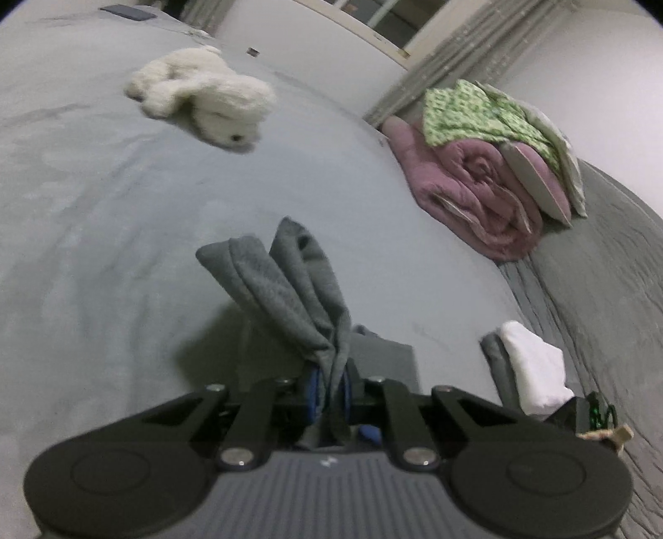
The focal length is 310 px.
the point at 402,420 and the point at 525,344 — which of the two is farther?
the point at 525,344

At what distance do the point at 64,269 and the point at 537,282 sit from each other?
1.180 m

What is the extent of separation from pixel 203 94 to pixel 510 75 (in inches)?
99.40

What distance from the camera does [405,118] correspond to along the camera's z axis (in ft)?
6.896

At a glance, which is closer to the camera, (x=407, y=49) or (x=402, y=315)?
(x=402, y=315)

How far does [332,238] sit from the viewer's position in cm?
45.6

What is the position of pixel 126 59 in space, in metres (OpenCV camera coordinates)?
(-0.457, -0.488, 0.467)

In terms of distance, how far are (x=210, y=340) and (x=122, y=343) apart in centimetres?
7.2

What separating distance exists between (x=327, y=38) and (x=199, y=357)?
2450 millimetres

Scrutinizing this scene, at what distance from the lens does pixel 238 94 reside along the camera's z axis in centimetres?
40.0

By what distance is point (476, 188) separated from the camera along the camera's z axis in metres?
0.880

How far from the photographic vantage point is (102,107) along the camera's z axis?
0.324 meters

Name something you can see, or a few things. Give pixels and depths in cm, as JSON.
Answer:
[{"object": "pale grey bed sheet", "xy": [102, 206], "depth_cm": 23.9}, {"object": "small folded white cloth", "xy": [536, 365], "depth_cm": 45.1}, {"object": "heather-grey knit garment", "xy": [286, 286], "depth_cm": 13.2}, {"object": "rolled mauve quilt", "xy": [469, 185], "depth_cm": 88.0}, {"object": "white plush toy", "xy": [206, 96], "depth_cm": 38.9}, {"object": "green patterned cloth", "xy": [478, 110], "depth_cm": 93.6}]

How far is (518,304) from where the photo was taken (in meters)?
0.874

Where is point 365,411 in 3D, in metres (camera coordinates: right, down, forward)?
(0.011, 0.046, 0.093)

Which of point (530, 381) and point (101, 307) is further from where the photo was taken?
point (530, 381)

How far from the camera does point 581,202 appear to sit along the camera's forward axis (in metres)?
0.867

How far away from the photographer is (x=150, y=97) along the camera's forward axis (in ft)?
1.217
